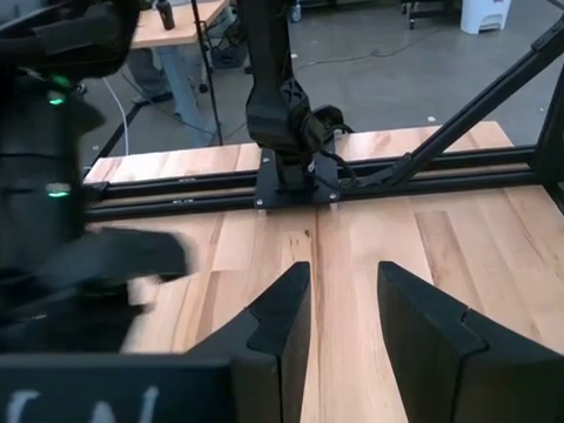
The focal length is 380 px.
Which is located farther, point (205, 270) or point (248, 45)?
point (205, 270)

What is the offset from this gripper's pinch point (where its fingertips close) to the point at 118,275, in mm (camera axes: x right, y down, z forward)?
(-84, 6, 50)

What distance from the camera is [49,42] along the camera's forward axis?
20.5 cm

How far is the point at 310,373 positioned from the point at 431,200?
0.307 metres

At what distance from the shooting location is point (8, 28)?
0.197 meters

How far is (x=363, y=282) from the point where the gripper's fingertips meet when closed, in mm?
366

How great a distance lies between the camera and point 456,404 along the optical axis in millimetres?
59

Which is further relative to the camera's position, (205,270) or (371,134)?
(371,134)

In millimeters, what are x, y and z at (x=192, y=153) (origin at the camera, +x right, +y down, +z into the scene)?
(-165, -108, 723)

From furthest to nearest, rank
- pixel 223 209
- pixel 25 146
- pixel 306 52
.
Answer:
pixel 306 52 > pixel 223 209 > pixel 25 146

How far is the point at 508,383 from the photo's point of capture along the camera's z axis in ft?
0.150

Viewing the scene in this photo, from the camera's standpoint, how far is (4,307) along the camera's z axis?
0.179 meters

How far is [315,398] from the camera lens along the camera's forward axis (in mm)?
367

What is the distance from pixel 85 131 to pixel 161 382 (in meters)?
0.248

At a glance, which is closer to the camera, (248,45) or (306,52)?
(248,45)

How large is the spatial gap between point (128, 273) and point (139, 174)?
57.5cm

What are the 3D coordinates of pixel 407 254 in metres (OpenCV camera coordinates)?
(0.162, 0.055, 0.478)

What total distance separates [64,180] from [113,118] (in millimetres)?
2794

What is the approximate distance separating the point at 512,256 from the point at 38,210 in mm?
481

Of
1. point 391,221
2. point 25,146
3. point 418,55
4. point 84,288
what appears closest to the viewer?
point 84,288

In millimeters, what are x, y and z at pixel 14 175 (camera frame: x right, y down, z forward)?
(-132, -18, 198)

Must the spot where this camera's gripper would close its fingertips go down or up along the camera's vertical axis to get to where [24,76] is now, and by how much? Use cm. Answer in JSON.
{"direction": "up", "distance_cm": 9.3}

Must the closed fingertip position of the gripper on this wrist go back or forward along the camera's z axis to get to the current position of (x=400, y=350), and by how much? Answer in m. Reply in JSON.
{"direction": "back", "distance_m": 0.024}

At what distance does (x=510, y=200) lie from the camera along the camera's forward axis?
0.517 meters

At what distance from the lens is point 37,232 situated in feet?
0.638

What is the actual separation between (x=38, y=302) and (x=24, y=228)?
0.129 ft

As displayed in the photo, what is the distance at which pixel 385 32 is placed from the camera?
3474 millimetres
